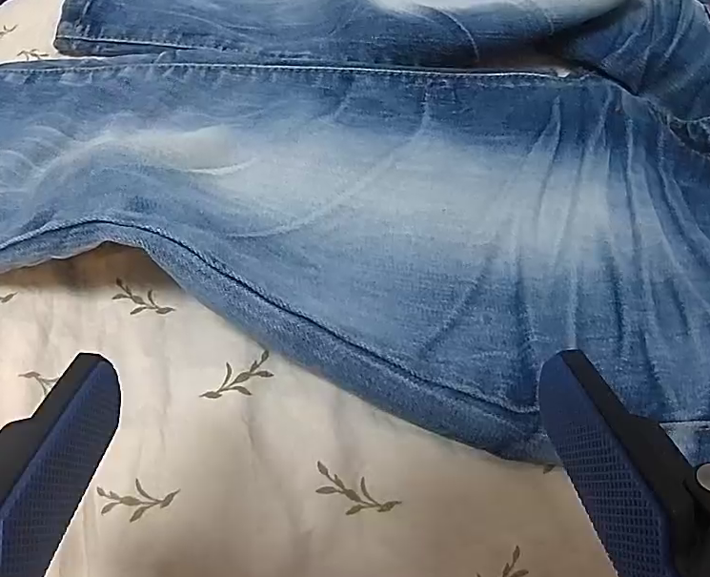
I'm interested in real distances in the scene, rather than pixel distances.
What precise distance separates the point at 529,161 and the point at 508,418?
0.440ft

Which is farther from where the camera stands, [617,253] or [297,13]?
[297,13]

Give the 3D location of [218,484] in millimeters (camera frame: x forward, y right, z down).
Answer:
(173, -41, 62)

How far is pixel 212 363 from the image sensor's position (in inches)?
7.68

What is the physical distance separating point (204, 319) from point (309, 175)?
0.277 ft

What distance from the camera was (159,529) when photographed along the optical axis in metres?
0.162

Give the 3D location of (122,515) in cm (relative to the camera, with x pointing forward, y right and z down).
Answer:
(16.2, -7.0, 7.2)

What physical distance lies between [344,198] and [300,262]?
45mm

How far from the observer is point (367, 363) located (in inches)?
7.35

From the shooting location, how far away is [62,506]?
0.284 ft

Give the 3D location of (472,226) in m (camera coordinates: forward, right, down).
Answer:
(0.240, 0.049, -0.025)

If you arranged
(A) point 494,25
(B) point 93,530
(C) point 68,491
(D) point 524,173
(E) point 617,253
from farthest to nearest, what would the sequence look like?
(A) point 494,25, (D) point 524,173, (E) point 617,253, (B) point 93,530, (C) point 68,491

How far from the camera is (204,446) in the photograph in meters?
0.179

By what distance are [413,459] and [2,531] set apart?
0.137 metres

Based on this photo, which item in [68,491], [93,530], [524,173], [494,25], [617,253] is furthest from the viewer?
[494,25]

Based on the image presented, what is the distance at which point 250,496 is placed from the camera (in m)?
0.172

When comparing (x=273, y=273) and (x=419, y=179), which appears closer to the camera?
(x=273, y=273)

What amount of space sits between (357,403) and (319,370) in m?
0.017

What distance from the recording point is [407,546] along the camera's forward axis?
16.8cm

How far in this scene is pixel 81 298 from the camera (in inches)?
8.14

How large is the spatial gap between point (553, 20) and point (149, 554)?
1.105 ft

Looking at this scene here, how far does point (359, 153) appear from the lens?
0.266 meters

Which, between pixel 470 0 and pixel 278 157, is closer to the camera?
pixel 278 157
